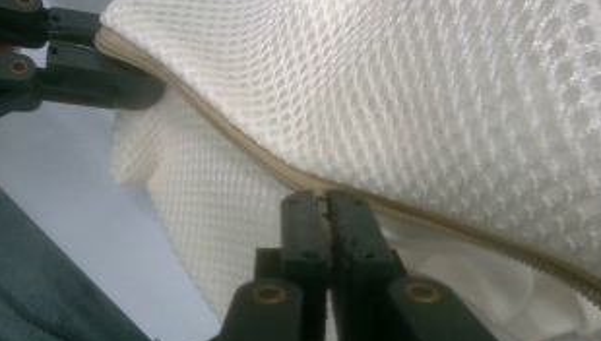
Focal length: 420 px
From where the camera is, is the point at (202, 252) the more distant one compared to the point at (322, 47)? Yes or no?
Yes
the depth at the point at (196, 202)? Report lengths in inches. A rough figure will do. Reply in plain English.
Depth: 6 inches.
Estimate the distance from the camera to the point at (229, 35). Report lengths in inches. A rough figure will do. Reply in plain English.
It's about 6 inches away.
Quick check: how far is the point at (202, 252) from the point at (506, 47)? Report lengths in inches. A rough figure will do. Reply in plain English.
Close to 5 inches.
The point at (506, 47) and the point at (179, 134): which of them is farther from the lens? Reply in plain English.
The point at (179, 134), it's more distant.
